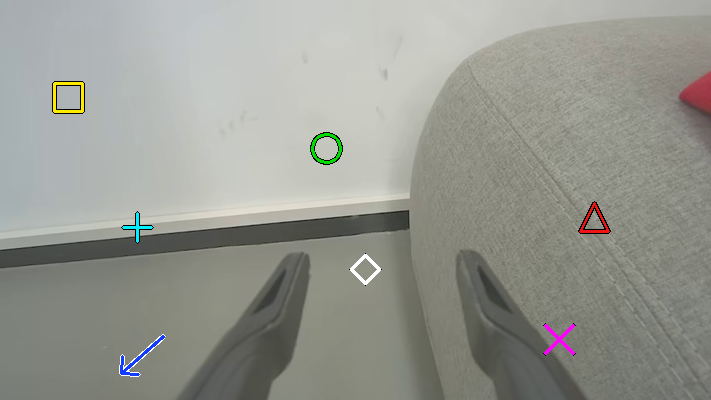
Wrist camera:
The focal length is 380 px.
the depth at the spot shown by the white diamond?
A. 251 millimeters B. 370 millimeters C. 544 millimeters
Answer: C. 544 millimeters
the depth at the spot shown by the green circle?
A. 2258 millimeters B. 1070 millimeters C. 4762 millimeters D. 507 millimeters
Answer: D. 507 millimeters
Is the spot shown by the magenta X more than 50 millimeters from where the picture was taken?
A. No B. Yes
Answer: B. Yes
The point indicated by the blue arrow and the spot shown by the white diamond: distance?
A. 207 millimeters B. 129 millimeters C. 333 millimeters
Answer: C. 333 millimeters
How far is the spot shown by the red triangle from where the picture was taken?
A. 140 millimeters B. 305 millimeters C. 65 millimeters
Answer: A. 140 millimeters
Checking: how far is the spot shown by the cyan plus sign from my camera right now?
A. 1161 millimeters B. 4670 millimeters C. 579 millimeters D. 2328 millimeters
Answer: C. 579 millimeters
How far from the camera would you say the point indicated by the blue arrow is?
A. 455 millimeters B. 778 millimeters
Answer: A. 455 millimeters
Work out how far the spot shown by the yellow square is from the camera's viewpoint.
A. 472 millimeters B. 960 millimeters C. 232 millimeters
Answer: A. 472 millimeters
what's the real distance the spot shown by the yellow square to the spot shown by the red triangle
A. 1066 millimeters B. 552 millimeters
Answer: B. 552 millimeters
